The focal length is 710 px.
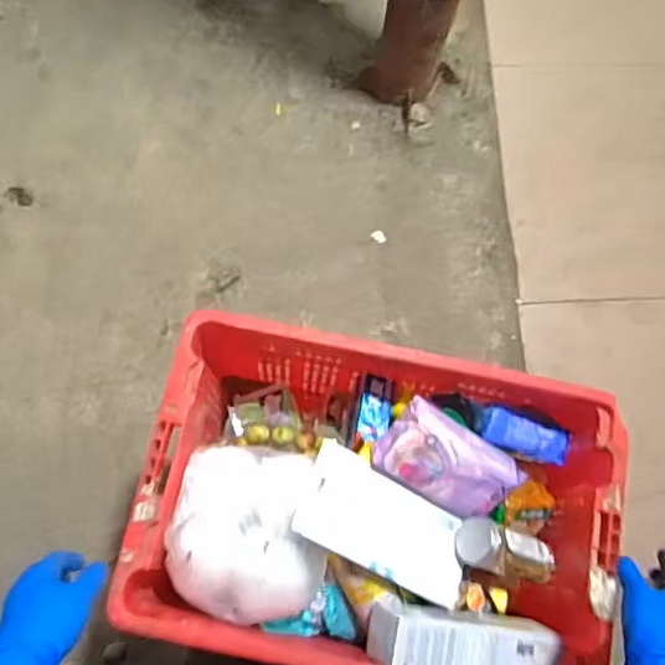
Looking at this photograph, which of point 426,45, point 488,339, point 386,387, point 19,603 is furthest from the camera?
point 488,339

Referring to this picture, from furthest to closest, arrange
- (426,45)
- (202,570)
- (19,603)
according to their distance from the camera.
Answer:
(426,45) > (202,570) > (19,603)

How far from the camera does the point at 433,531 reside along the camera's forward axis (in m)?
0.954

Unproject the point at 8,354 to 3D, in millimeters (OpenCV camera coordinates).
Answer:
(-716, 48, 1559)

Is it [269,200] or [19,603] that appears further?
[269,200]

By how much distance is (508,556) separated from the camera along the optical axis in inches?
37.00

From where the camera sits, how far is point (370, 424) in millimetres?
1036

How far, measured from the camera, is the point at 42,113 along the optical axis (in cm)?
173.1

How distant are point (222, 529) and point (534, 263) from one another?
3.780 feet

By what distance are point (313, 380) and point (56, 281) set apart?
29.24 inches

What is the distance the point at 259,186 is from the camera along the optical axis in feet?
5.633

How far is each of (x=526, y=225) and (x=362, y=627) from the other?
115.0 centimetres

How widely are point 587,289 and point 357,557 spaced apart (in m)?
1.152

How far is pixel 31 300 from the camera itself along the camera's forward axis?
1.599m

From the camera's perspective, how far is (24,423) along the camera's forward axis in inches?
59.80

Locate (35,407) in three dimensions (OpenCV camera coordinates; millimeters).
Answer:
(-641, 162, 1524)

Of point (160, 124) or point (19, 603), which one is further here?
point (160, 124)

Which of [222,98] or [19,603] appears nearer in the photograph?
[19,603]

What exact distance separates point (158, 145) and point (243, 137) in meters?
0.213

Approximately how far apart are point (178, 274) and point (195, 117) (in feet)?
1.389

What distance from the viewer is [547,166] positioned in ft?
5.774

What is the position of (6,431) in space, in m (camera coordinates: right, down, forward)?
(-0.701, 0.212, 1.519)

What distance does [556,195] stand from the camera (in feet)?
5.781
